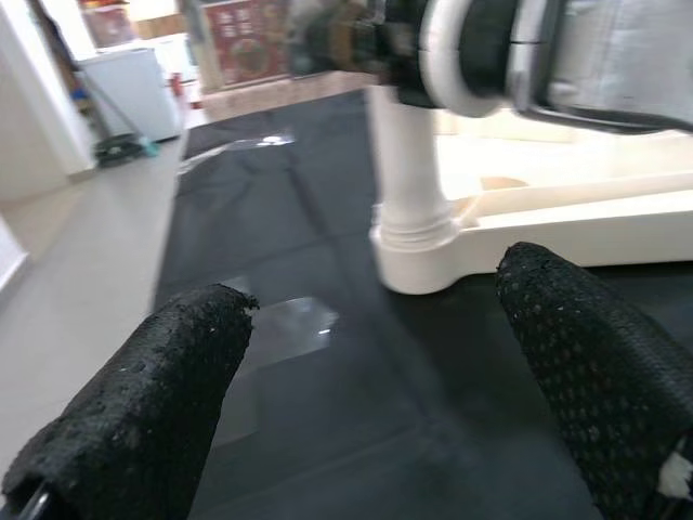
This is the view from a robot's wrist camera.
(1) Work out how far the point at (271, 502) is from the camera's viewpoint. (in m) Digits only.
Solution: 0.199
(2) Does the point at (459, 254) or the point at (430, 430) sit farther from the camera?
Solution: point at (459, 254)
(3) Of the point at (195, 186) and the point at (287, 234), is the latter farther from the camera? Yes or no?
Solution: No.
(4) camera to the point at (296, 111) distance pls
(in m) Digits only.
Solution: 0.759
(5) Looking at this photo, what's the depth of the point at (620, 259) in m? Digits only.
Solution: 0.288
(6) How far from the point at (620, 259) is the point at (430, 430) in m? Digits only.
Solution: 0.178
(7) For the log: distance between the point at (287, 234) and the point at (195, 186) in m? Digits only.
Solution: 0.200
